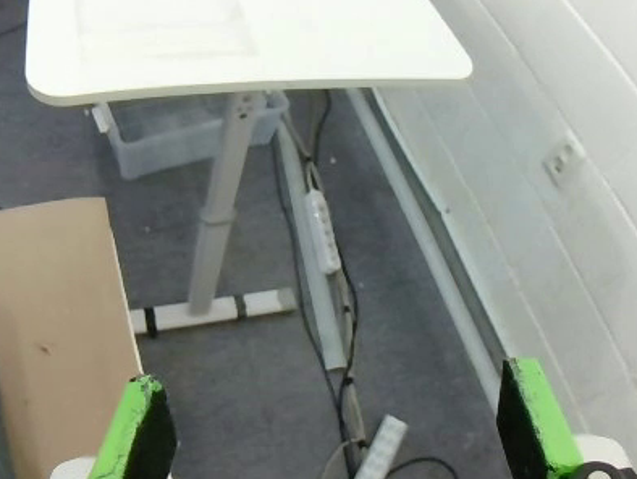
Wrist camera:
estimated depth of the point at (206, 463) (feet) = 4
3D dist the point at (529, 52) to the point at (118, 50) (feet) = 3
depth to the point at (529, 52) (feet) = 4
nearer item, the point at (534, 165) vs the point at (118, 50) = point at (118, 50)
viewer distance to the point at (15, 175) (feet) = 5
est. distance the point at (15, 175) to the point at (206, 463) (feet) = 3
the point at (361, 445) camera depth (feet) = 5
